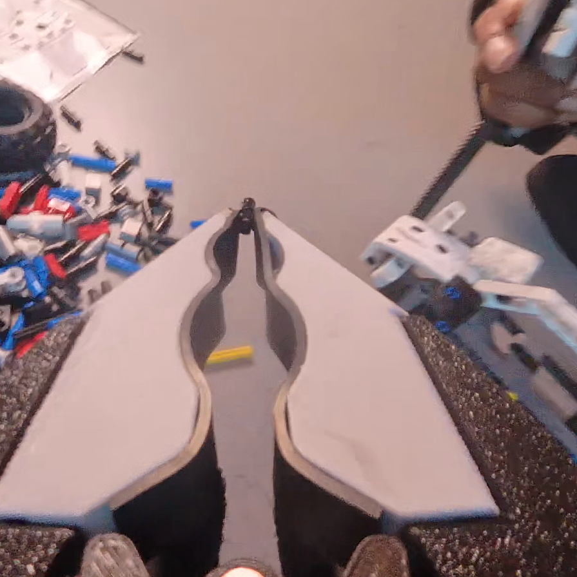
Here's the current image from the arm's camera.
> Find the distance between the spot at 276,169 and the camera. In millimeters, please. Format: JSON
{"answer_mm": 323}
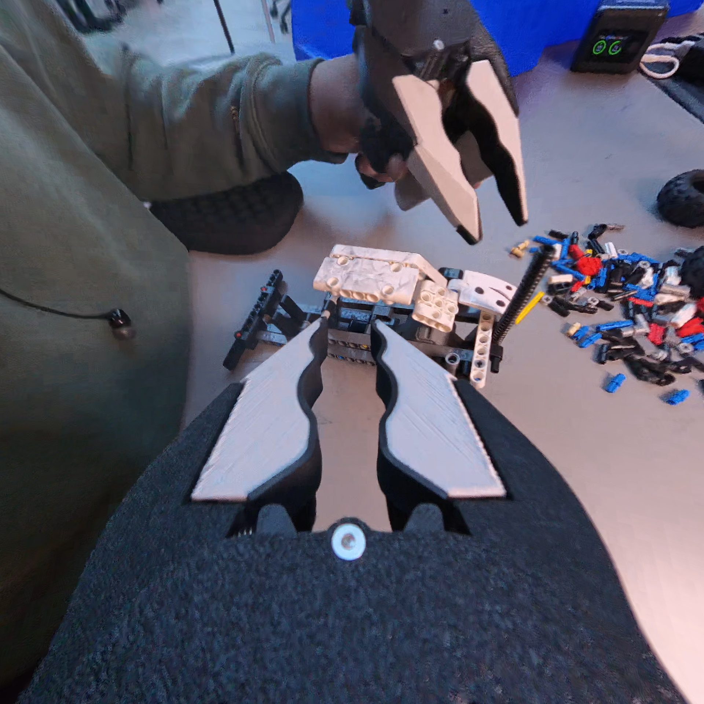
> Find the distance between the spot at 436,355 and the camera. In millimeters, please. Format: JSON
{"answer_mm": 175}
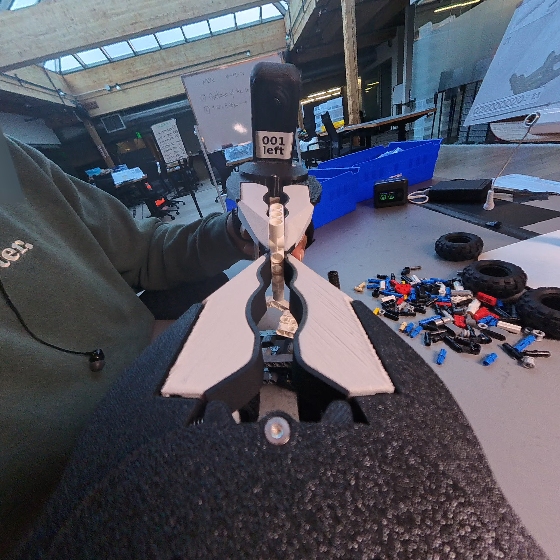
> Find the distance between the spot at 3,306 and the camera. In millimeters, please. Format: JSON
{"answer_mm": 192}
